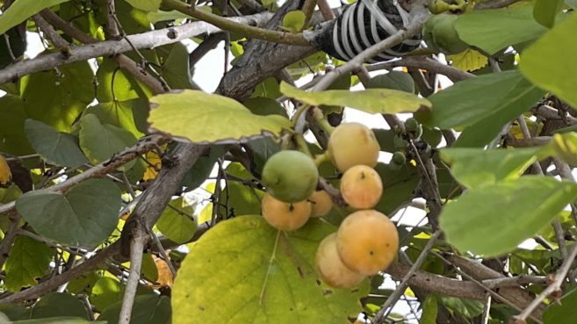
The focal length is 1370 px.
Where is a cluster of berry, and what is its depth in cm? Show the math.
Position in the image: (355, 192)
Opposite edges: (303, 153), (368, 275)
Span in pixels = √((368 − 303)² + (275 − 153)²) = 138 px
True span ≈ 5.1 cm
Depth = focal length × true span ÷ span in pixels = 1370 × 5.1 ÷ 138 = 50.6 cm
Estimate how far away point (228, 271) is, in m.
0.55
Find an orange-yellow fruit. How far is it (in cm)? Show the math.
Position in the image: (367, 241)
Opposite edges: (363, 209), (371, 274)
Span in pixels = √((371 − 363)² + (274 − 209)²) = 65 px
True span ≈ 2.3 cm
Depth = focal length × true span ÷ span in pixels = 1370 × 2.3 ÷ 65 = 48.5 cm
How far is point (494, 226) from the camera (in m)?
0.43
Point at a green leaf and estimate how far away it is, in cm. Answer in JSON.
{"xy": [253, 313], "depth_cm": 54.4}
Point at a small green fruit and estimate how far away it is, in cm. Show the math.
Position in the image: (291, 176)
Opposite edges: (263, 169), (317, 181)
Span in pixels = √((317 − 263)² + (181 − 169)²) = 55 px
True span ≈ 2.0 cm
Depth = focal length × true span ÷ span in pixels = 1370 × 2.0 ÷ 55 = 49.8 cm
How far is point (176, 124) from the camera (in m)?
0.50
